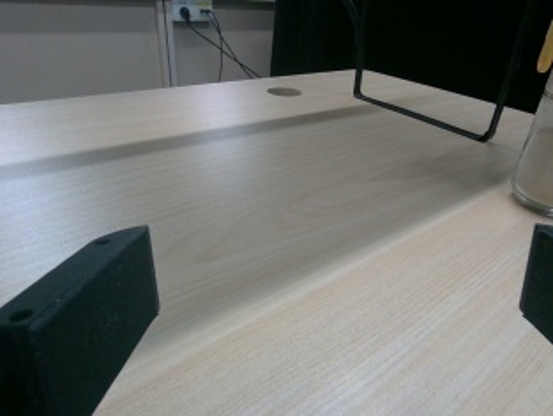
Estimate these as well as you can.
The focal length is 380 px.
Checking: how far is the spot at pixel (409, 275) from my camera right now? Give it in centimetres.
18.8 centimetres.
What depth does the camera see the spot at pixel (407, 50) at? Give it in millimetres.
957 millimetres.
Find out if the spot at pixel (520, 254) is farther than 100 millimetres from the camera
Yes.
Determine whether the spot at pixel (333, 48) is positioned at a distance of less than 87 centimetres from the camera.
No.
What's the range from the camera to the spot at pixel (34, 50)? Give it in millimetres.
1326 millimetres.
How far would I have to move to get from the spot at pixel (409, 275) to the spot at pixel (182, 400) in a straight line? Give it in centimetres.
11.8 centimetres.
